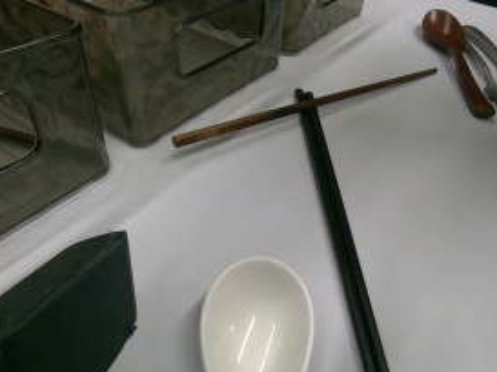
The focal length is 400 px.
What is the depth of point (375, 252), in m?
0.199
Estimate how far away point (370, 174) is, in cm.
24.1
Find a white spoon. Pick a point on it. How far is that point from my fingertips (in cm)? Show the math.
Where the fingertips would meet: at (325, 245), depth ≈ 11.4 cm
White spoon: at (255, 338), depth ≈ 14.6 cm
Forward = object depth − fingertip depth = 14.6 − 11.4 = 3.2 cm
Right of the fingertips ≈ -2.3 cm
Down from the fingertips ≈ 3.7 cm
Total distance = √(forward² + right² + down²) = √(3.2² + (-2.3)² + 3.7²) = 5.4 cm
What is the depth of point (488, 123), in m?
0.299
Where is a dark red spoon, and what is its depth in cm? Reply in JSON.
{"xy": [452, 55], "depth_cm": 36.2}
